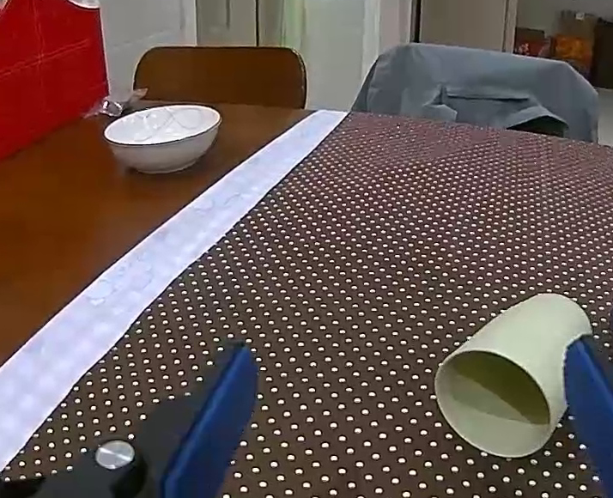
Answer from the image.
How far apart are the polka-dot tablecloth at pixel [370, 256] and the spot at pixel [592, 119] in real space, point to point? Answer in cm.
I get 73.1 centimetres.
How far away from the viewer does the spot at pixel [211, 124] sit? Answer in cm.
I'd say 73.8 centimetres.
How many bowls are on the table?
Just one
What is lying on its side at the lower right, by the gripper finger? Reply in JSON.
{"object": "pale green cup"}
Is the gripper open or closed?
It's open
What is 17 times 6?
17 times 6 is 102.
